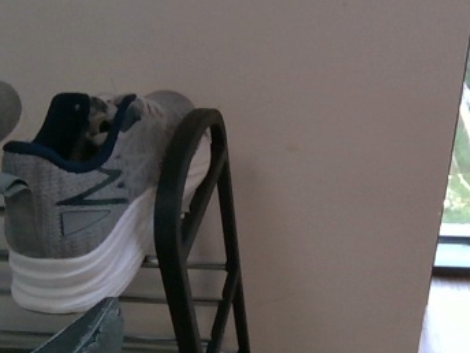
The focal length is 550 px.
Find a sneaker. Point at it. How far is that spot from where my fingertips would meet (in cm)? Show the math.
Where the fingertips would meet: at (347, 317), depth ≈ 10.0 cm
Sneaker: at (78, 185), depth ≈ 34.6 cm
Ahead = object depth − fingertip depth = 34.6 − 10.0 = 24.6 cm
Right of the fingertips ≈ -15.2 cm
Down from the fingertips ≈ -2.9 cm
Straight-line distance = √(ahead² + right² + down²) = √(24.6² + (-15.2)² + (-2.9)²) = 29.1 cm
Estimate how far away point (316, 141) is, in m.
0.586
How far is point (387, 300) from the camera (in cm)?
70.8
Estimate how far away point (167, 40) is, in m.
0.534
